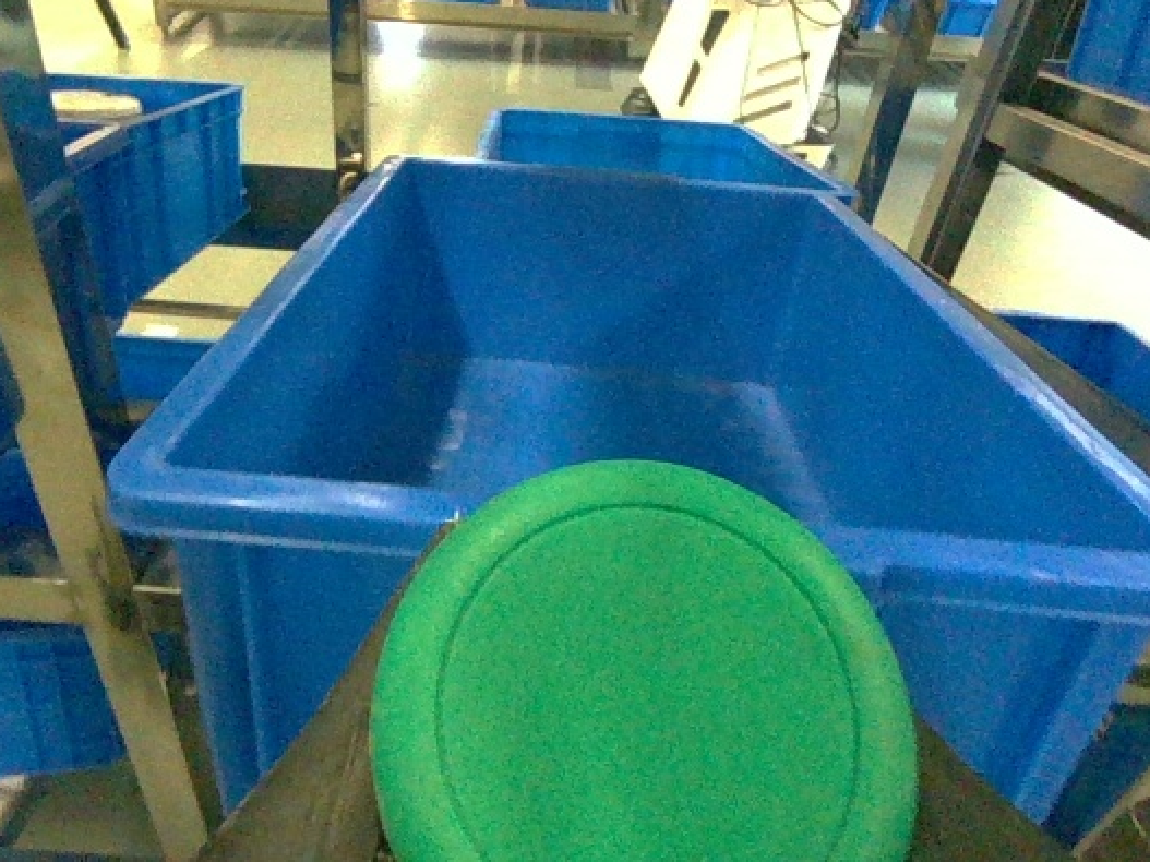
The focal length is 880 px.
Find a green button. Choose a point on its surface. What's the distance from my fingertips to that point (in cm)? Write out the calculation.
Where the fingertips would meet: pixel (589, 552), depth ≈ 10.1 cm
Green button: pixel (647, 677), depth ≈ 6.6 cm
Forward = object depth - fingertip depth = 6.6 - 10.1 = -3.5 cm
Right of the fingertips ≈ 0.1 cm
Down from the fingertips ≈ 0.2 cm
Straight-line distance = √(forward² + right² + down²) = √((-3.5)² + 0.1² + 0.2²) = 3.5 cm
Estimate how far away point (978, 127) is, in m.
1.00
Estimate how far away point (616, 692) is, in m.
0.07
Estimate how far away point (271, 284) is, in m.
0.42
